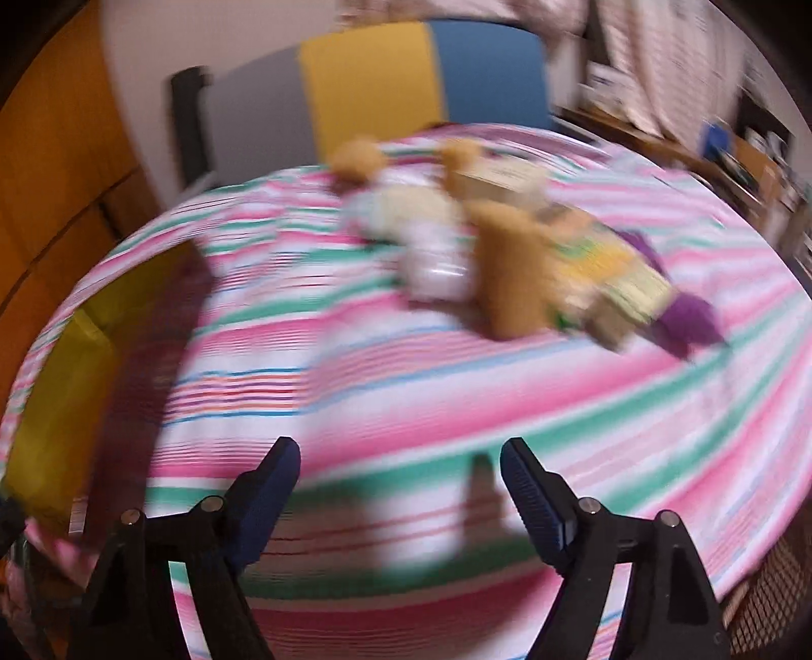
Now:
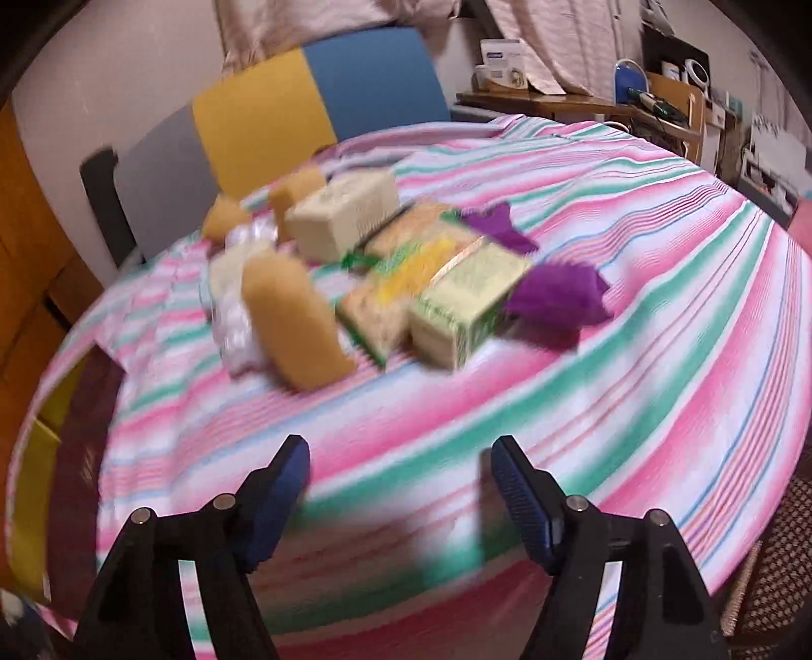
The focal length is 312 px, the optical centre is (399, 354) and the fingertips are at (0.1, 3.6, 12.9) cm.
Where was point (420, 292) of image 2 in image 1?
[610, 282]
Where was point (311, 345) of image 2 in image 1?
[529, 296]
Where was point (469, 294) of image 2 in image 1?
[644, 296]
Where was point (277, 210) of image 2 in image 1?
[447, 167]
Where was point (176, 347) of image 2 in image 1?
[314, 264]
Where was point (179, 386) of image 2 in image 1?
[324, 301]
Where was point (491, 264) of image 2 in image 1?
[650, 278]
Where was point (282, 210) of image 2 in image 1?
[451, 168]
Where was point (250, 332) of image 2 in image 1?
[462, 268]
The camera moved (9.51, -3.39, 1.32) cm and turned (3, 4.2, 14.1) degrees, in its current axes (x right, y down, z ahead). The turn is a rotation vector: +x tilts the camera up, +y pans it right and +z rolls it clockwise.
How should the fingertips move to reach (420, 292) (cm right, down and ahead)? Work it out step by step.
Match in image 1: (610, 282)
Lens distortion: too large to triangulate
Estimated depth ≈ 16.3 cm
Right of the camera = (x - centre x) · depth / focal length = (420 - 399) · 16.3 / 312 = 1.1 cm
Down from the camera = (y - centre y) · depth / focal length = (292 - 354) · 16.3 / 312 = -3.2 cm
Offset = (right, down, depth) - fingertips = (1.1, -3.2, 16.3) - (0.1, 3.6, 12.9) = (1.0, -6.8, 3.4) cm
Between the fingers? no
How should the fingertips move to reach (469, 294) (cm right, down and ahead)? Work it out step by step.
Match in image 1: (644, 296)
Lens distortion: too large to triangulate
Estimated depth ≈ 14.8 cm
Right of the camera ≈ 3.5 cm
Down from the camera ≈ -2.9 cm
Offset = (right, down, depth) - fingertips = (3.5, -2.9, 14.8) - (0.1, 3.6, 12.9) = (3.4, -6.5, 1.9) cm
Between the fingers? no
